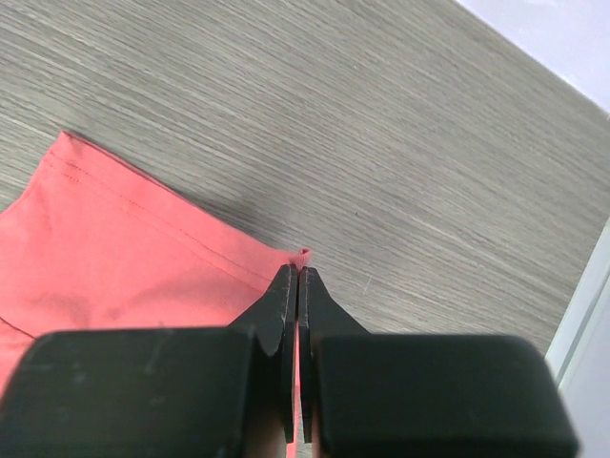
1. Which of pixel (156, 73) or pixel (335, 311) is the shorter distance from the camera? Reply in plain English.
The nearer one is pixel (335, 311).
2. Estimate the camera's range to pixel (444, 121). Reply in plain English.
Pixel (444, 121) sits about 26.4 cm away.
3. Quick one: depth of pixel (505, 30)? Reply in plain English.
About 26.4 cm from the camera.
